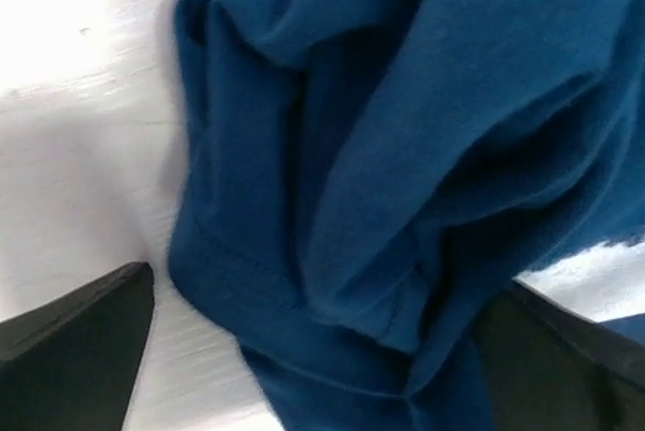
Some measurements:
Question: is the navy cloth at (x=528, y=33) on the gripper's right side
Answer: yes

